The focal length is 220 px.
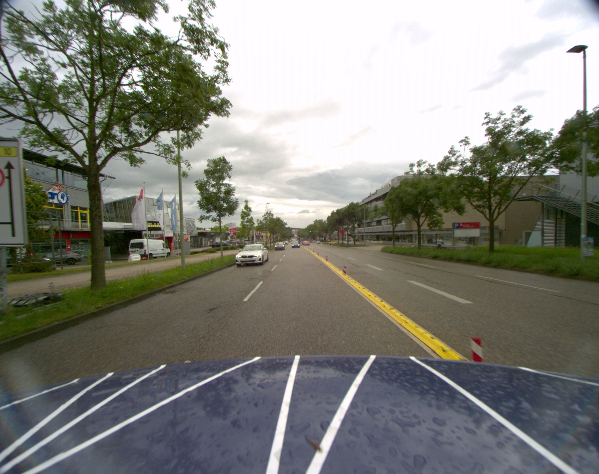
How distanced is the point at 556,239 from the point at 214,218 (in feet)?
108

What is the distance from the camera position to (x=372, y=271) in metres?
11.0

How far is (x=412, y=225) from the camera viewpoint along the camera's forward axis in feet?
182

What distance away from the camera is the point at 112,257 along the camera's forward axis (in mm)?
34795

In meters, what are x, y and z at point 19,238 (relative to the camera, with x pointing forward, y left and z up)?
(4.21, 5.34, -0.04)

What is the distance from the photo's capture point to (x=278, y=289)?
783 cm

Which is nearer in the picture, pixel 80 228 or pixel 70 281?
pixel 70 281

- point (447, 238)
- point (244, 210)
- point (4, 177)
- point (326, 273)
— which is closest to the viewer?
point (4, 177)

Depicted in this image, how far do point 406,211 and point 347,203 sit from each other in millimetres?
28164

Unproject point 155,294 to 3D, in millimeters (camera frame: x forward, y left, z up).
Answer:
(7277, 4748, -1908)

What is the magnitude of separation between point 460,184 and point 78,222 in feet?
148

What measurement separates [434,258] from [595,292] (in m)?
11.9

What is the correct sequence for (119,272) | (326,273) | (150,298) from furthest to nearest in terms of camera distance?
(119,272) → (326,273) → (150,298)

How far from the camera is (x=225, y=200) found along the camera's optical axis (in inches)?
640

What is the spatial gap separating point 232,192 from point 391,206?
22.0 m

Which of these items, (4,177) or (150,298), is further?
(150,298)

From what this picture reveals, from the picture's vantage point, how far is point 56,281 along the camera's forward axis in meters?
9.44

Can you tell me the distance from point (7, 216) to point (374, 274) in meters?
10.8

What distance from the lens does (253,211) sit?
85.3 ft

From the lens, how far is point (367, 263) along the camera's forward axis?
1480cm

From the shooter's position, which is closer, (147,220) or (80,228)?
(147,220)

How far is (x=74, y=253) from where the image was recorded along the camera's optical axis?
23476 mm

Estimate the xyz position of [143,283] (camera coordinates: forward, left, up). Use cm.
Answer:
(719, 509, -150)
